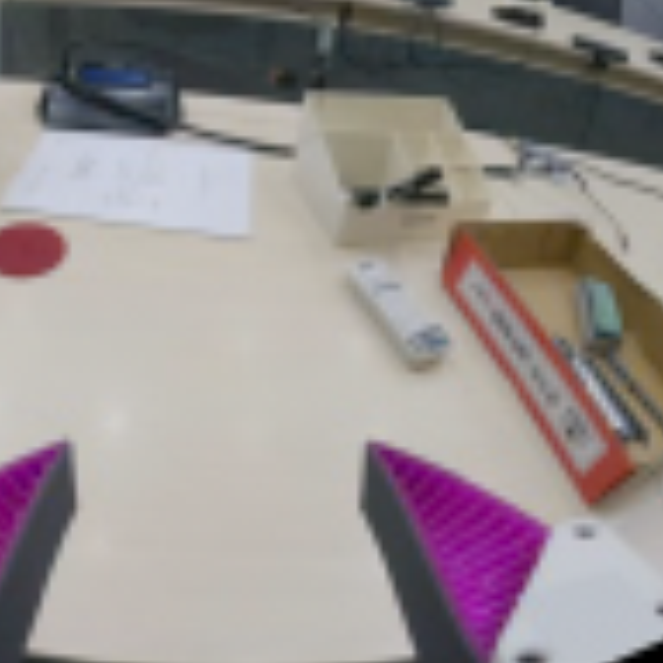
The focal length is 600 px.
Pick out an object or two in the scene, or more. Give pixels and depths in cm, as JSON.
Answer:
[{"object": "cardboard box", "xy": [390, 162], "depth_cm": 74.8}, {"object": "open red-sided box", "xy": [583, 341], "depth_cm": 66.0}, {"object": "red disc", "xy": [24, 252], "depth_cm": 56.4}]

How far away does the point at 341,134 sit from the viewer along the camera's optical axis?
0.715m

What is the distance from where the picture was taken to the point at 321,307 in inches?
24.34

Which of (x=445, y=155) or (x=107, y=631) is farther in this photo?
(x=445, y=155)

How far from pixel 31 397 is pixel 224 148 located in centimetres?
48.3

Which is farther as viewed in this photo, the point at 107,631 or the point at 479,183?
the point at 479,183

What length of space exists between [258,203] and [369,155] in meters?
0.156

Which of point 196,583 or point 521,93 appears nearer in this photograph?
point 196,583

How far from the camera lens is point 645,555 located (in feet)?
1.541

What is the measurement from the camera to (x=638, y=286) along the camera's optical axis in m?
0.679

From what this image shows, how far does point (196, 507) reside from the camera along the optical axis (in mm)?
424

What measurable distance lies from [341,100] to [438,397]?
411mm

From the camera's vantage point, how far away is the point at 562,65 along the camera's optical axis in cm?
198.0

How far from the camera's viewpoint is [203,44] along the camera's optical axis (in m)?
1.977

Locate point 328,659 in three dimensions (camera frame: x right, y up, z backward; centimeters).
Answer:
(0.8, -22.3, -36.3)

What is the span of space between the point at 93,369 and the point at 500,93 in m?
2.379

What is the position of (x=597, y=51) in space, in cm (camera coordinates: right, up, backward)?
(105.7, 98.6, -195.0)

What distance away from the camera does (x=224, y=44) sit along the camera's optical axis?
6.564 feet
